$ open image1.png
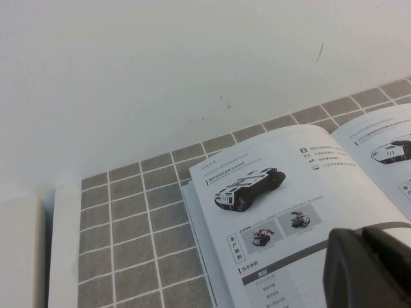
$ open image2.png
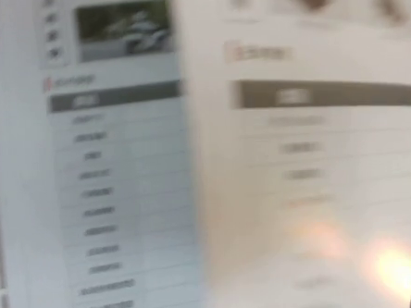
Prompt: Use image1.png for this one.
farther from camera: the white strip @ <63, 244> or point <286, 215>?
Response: white strip @ <63, 244>

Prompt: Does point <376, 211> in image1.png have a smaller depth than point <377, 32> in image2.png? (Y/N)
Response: N

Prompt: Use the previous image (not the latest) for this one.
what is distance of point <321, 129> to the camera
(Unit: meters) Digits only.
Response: 0.51

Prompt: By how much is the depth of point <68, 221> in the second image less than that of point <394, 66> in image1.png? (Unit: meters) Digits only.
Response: 0.35

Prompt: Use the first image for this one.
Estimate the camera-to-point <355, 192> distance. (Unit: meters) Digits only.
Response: 0.41

